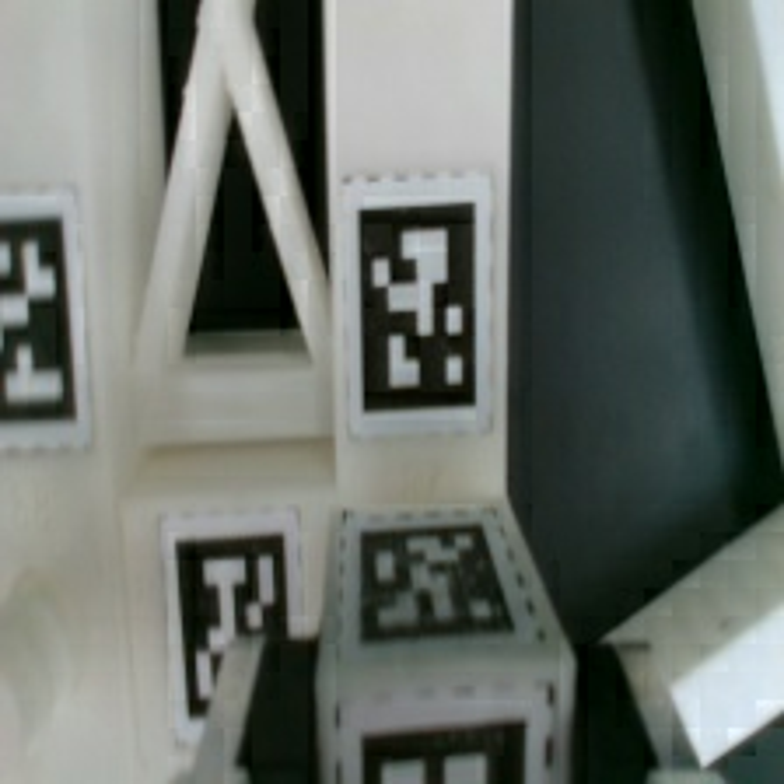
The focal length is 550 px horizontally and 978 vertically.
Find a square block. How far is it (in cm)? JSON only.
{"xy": [414, 271], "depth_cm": 9.1}
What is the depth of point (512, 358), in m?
0.192
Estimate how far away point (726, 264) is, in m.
0.189
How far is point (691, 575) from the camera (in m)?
0.199
